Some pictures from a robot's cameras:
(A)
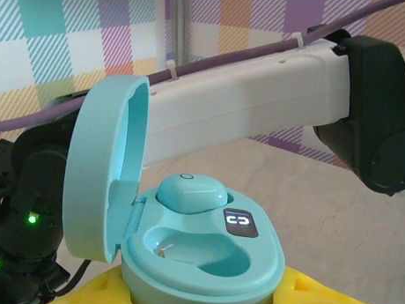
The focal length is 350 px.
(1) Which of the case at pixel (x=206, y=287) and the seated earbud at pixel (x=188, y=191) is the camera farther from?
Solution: seated earbud
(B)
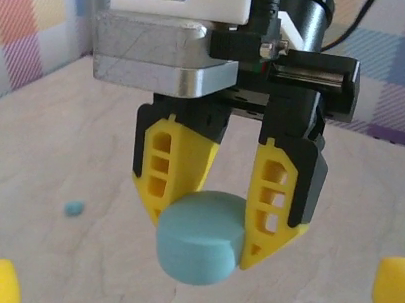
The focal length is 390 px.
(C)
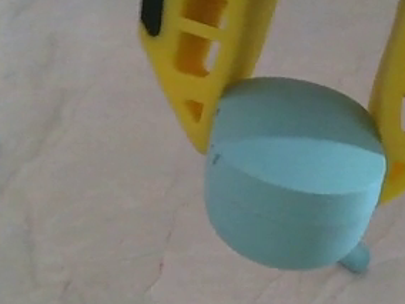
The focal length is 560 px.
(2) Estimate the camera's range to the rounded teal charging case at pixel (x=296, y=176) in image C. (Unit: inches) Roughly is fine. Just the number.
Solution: 4
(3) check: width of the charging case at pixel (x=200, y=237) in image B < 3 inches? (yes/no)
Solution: Yes.
